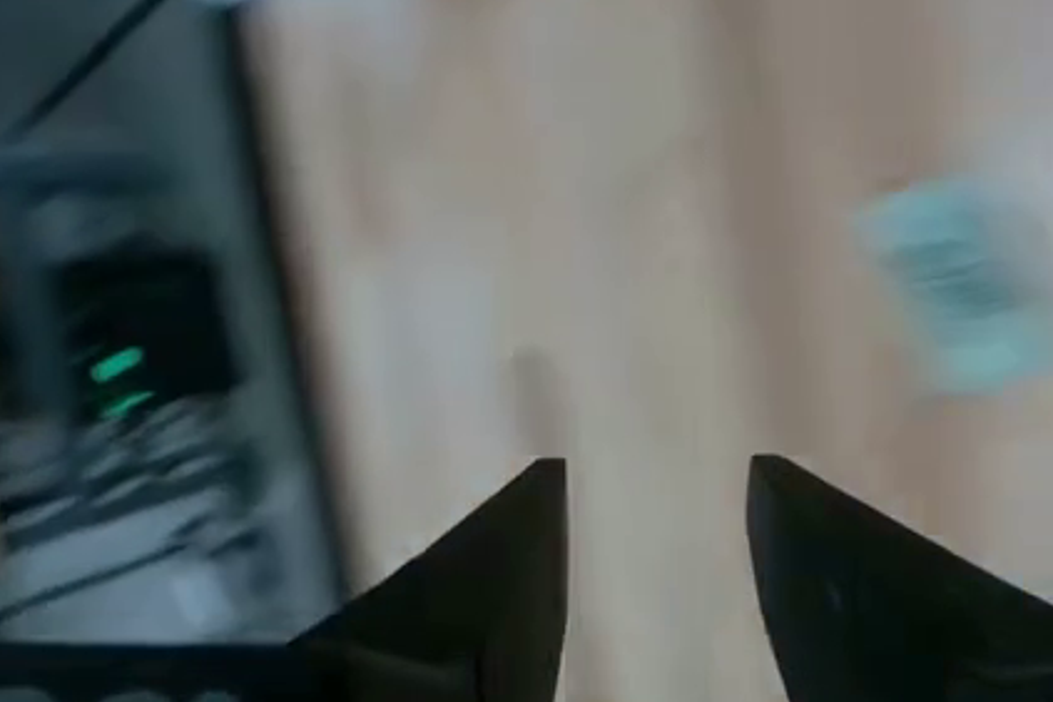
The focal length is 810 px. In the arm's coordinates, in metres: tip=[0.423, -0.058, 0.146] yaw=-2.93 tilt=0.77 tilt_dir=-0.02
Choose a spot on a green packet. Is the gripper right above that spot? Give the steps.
Green packet: pixel (979, 319)
Where the gripper would land: (1013, 346)
Gap right in the image ≈ -0.009 m
Gap up in the image ≈ 0.007 m
Image right, in the arm's axes = (cos(yaw), sin(yaw)) = (cos(-2.93), sin(-2.93)) = (-0.978, -0.210)
Image up, in the arm's axes = (-sin(yaw), cos(yaw)) = (0.210, -0.978)
Move = gap right × image right + gap up × image up = -0.009 × (-0.978, -0.210) + 0.007 × (0.210, -0.978) = (0.010, -0.005) m
Target = tip + move = (0.423, -0.058) + (0.010, -0.005) = (0.433, -0.063) m
Distance to move = √(0.010² + (-0.005)²) = 0.011 m
Lined up (within 0.02 m)? 0.011 < 0.02, so yes
